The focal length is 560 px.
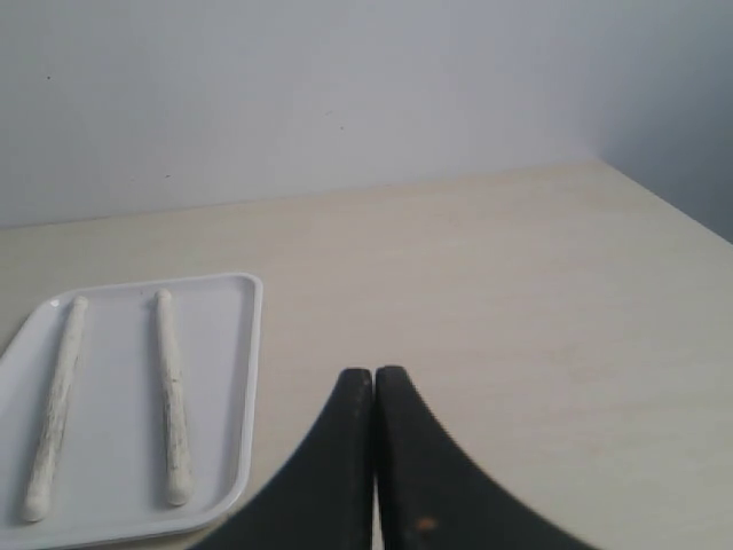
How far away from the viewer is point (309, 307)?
48.3 centimetres

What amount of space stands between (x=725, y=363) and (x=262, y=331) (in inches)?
13.40

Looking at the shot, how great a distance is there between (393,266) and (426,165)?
0.726 ft

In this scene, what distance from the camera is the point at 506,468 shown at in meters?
0.331

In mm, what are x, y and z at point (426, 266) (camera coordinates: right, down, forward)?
(58, 13, 534)

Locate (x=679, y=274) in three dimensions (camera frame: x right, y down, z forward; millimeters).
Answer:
(277, 19, 502)

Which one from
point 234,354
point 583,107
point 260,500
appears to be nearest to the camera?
point 260,500

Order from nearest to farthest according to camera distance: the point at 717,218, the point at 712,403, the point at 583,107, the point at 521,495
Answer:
the point at 521,495 < the point at 712,403 < the point at 583,107 < the point at 717,218

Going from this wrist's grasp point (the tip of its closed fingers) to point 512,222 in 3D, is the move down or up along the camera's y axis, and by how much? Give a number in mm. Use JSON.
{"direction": "up", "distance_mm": 65}

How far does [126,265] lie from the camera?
570 mm

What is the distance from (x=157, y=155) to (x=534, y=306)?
0.450 meters

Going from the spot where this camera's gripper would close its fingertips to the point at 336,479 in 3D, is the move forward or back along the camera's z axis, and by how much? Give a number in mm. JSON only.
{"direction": "back", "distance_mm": 44}

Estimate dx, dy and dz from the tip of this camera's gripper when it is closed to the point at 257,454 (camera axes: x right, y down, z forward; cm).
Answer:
(-6.8, 9.0, 22.7)

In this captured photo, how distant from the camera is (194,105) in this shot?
63.0cm

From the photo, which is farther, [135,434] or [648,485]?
[135,434]

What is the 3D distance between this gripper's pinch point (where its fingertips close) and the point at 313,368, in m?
0.300

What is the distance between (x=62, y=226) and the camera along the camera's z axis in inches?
25.94

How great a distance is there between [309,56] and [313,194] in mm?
164

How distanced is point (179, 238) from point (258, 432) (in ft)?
1.034

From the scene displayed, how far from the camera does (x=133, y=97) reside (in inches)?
24.26

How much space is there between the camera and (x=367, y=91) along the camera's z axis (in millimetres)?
650

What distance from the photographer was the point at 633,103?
2.341 ft

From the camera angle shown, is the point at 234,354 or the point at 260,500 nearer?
the point at 260,500

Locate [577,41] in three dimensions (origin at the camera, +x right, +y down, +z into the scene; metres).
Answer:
(0.246, -0.244, 0.659)

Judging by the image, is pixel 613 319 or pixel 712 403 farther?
pixel 613 319

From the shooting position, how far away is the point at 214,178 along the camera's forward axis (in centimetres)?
67.9

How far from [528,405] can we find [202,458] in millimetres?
210
